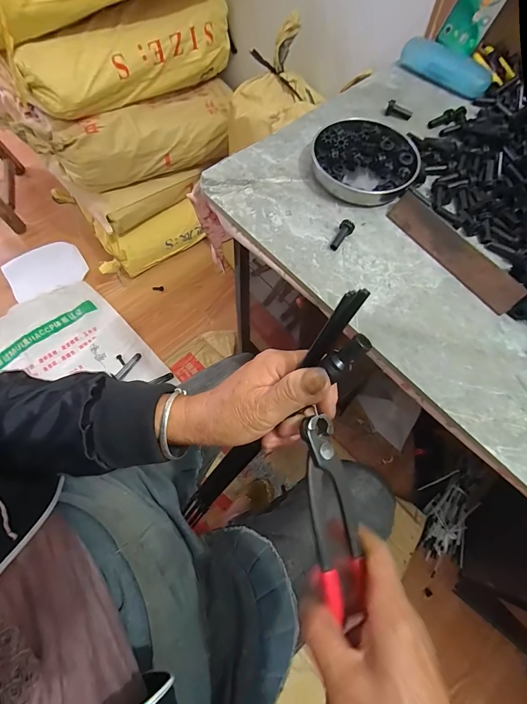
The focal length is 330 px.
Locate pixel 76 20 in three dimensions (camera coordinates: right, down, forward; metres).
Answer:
(-0.449, -0.796, 0.793)

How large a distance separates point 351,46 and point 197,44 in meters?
0.837

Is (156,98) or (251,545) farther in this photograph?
(156,98)

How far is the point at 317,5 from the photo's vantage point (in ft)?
4.316

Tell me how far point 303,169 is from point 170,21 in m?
0.835

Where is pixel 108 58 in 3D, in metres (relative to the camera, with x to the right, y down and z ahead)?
(-0.390, -0.736, 0.828)

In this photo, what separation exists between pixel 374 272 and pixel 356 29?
5.379 feet

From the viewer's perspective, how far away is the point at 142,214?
1.122 m

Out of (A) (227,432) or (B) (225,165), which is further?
(B) (225,165)

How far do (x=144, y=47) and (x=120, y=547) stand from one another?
3.794 feet

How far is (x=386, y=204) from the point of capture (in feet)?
1.448

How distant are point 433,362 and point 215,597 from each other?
0.376 m

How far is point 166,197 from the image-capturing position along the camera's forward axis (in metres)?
1.154

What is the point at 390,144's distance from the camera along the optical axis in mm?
459

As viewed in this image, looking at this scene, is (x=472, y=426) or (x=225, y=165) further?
(x=225, y=165)

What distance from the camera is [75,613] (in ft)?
0.683

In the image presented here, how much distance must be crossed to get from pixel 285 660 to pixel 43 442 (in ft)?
1.181

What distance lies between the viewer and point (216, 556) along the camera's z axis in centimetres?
44.0

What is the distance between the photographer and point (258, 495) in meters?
0.837

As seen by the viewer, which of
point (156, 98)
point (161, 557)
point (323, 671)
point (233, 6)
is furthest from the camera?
point (233, 6)

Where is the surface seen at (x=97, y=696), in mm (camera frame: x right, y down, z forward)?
(-94, 194, 187)

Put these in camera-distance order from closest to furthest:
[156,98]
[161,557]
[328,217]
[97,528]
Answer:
1. [97,528]
2. [161,557]
3. [328,217]
4. [156,98]

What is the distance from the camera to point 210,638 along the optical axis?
0.371 metres
